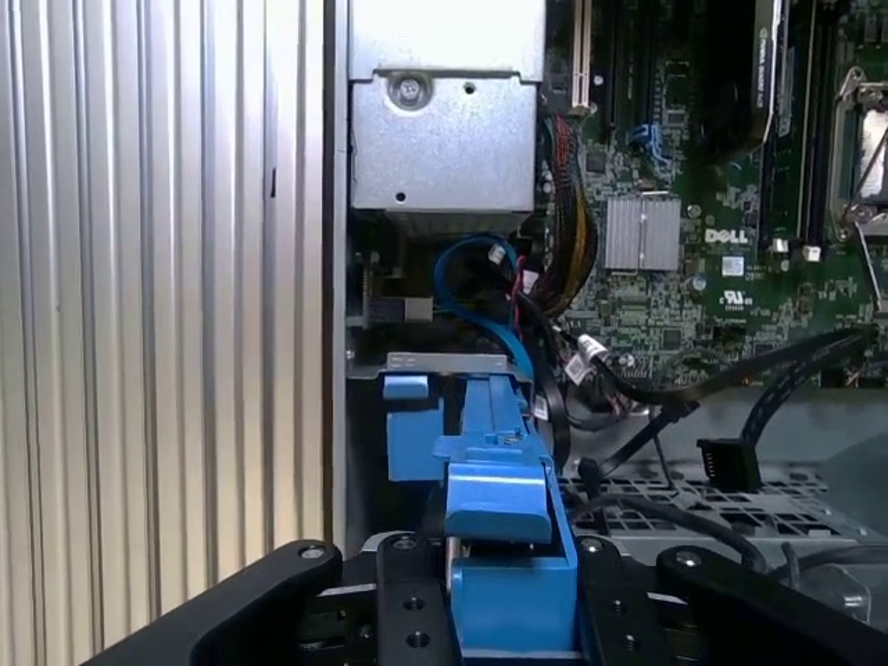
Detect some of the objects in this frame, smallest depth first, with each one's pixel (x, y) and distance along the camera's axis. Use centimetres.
black cable connector: [730, 465], 14.9 cm
black cable: [781, 389], 18.3 cm
silver metal power supply: [444, 95], 18.4 cm
black cable: [856, 555], 22.9 cm
black cable: [792, 561], 23.1 cm
black cable: [547, 386], 24.2 cm
blue cable: [518, 351], 24.5 cm
black cable: [527, 307], 25.6 cm
blue cable: [647, 136], 31.2 cm
black cable: [669, 415], 31.5 cm
green motherboard: [729, 294], 33.2 cm
black cable: [600, 422], 33.4 cm

